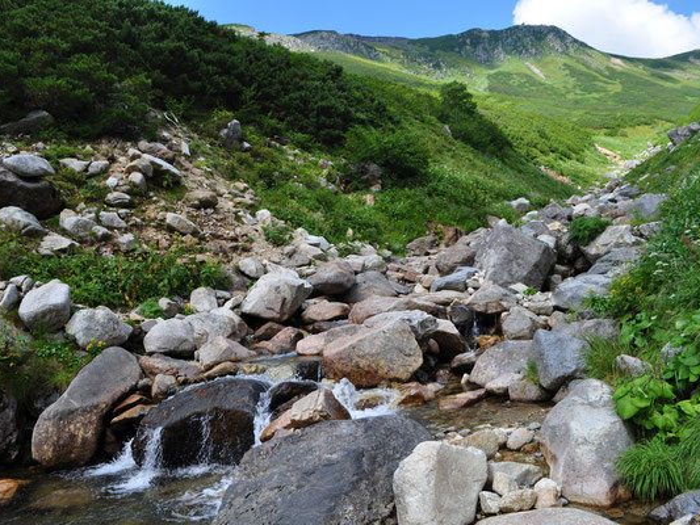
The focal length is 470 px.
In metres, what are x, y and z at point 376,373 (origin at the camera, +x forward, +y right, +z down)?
(8.20, 0.46, 1.92)

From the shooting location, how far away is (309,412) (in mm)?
6457

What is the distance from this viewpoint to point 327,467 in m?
4.77

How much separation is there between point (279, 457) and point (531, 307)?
6.91 metres

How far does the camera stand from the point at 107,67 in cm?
1671

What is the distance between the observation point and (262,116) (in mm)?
22603

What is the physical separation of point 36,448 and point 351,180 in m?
17.2

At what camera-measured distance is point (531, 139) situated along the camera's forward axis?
48.4 m

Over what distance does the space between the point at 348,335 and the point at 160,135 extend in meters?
11.8

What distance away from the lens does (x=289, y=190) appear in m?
18.1

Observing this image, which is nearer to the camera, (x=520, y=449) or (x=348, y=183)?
(x=520, y=449)

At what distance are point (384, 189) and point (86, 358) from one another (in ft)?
52.7

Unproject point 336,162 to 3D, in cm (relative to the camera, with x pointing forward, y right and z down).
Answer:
(2280, -63, -484)

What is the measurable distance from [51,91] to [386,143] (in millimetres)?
13612

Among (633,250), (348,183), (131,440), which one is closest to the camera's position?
(131,440)

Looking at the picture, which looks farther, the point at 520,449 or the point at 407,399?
the point at 407,399

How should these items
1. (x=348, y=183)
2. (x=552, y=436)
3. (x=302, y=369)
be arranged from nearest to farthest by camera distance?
(x=552, y=436) < (x=302, y=369) < (x=348, y=183)

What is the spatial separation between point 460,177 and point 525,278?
14.5 metres

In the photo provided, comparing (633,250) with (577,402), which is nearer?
(577,402)

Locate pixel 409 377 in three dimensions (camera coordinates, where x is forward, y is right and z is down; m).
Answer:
(8.26, 1.03, 2.00)

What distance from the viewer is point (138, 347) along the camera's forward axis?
9.26 m

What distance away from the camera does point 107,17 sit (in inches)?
803

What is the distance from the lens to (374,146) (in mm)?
22298
